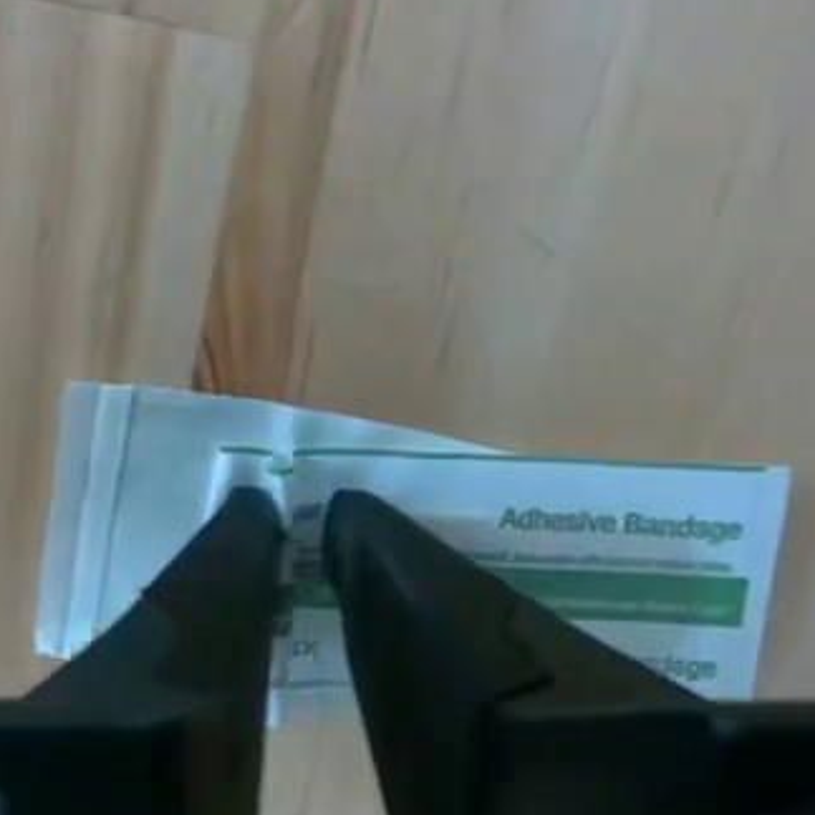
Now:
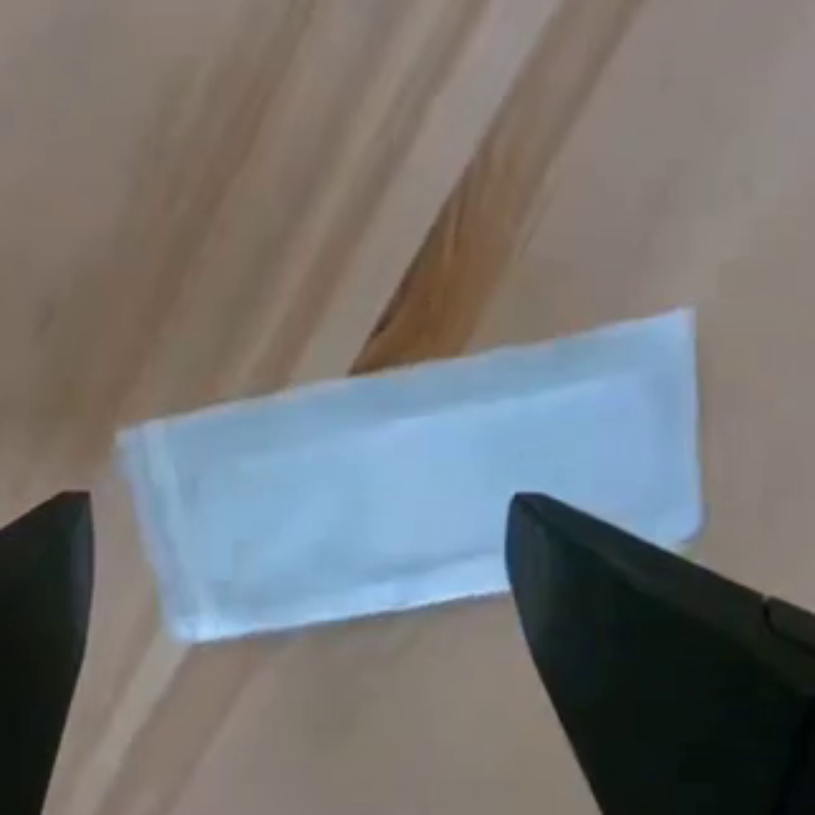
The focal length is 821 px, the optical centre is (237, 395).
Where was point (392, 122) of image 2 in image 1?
[105, 137]
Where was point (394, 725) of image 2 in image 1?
out of view
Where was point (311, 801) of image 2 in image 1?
out of view
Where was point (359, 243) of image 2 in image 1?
[123, 336]
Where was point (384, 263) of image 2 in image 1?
[173, 355]
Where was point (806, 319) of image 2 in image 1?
out of view
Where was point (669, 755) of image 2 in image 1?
on the gripper
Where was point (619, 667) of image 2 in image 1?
on the gripper
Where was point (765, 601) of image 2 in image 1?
on the gripper
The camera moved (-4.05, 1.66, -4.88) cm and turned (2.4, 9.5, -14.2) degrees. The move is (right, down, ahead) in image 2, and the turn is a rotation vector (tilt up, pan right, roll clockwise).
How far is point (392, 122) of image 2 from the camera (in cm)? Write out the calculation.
Same point in image 1: (105, 137)
Lens distortion: small
Corrected for the turn = (105, 137) rotated by (-2.4, -9.5, 14.2) degrees = (30, 124)
Disparity in x = 30 - 392 = -362 px
Pixels from centre = 30 - 237 = -207 px
Depth = (focal length * move right - pixels from centre * move ahead) / disparity = (821 * (-4.05) - (-207) * (-4.88)) / (-362) = (-3325.05 - 1010.16) / (-362) = -4335.21 / (-362) = 12.0 cm
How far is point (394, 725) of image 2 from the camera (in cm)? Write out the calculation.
Same point in image 1: out of view, so can't triangulate
Depth by eye: about 14.8 cm
